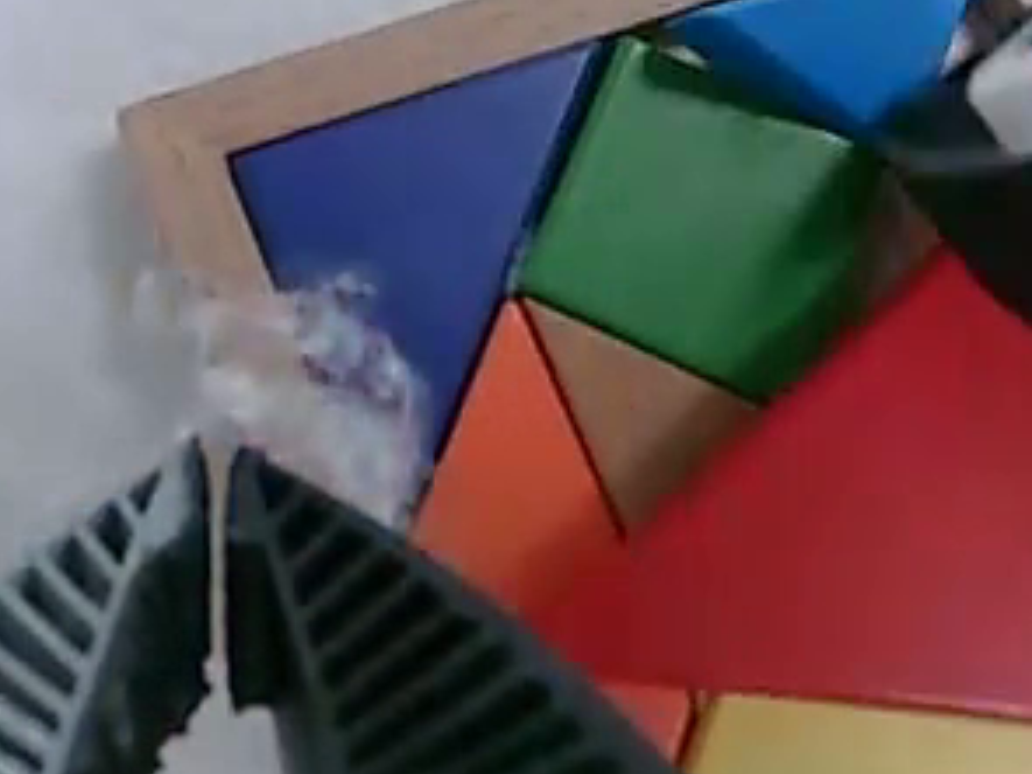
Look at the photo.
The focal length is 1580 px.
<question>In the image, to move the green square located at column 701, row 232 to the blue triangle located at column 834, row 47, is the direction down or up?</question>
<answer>up</answer>
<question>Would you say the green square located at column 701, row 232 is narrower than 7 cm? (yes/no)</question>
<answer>Yes.</answer>
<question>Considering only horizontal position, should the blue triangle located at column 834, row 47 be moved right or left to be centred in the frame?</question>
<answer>left</answer>
